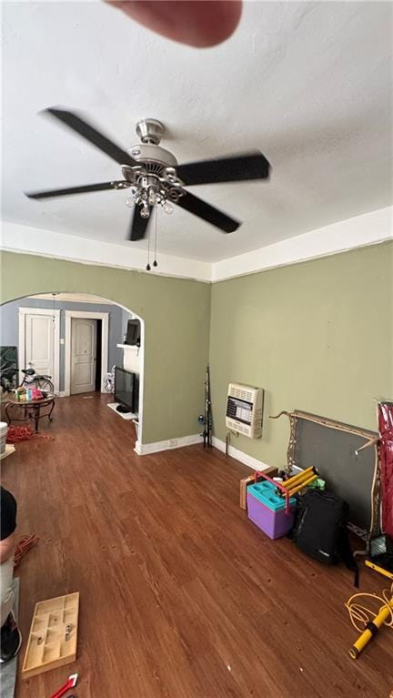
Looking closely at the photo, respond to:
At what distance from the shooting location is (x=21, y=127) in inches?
56.9

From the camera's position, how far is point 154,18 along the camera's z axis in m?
0.79

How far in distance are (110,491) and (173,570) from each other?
123cm

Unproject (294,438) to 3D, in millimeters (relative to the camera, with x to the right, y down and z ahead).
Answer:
(1026, 935, 2896)

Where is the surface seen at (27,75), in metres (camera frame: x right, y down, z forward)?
(-0.70, -1.13, 1.14)

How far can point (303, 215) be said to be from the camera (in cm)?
235

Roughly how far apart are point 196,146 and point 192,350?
2811 millimetres

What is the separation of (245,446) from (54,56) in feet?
12.1

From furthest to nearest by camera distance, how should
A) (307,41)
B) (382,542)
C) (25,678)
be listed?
(382,542), (25,678), (307,41)

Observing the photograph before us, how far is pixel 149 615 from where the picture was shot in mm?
1630

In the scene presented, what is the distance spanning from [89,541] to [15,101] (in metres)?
2.86

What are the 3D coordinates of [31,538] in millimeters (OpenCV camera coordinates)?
(-1324, 1518, 2215)

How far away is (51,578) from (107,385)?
603 centimetres

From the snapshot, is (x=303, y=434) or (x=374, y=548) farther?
(x=303, y=434)

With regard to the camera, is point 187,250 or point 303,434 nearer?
point 303,434

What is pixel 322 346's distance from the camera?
2648 millimetres

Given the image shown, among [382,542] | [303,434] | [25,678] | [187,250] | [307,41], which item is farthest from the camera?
[187,250]

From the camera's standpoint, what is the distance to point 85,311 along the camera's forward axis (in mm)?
7254

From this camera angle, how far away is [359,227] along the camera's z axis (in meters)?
2.32

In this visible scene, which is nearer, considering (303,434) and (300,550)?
(300,550)

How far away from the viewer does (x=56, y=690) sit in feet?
4.15

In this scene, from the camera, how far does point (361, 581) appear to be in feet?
6.34

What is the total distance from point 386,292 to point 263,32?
74.8 inches
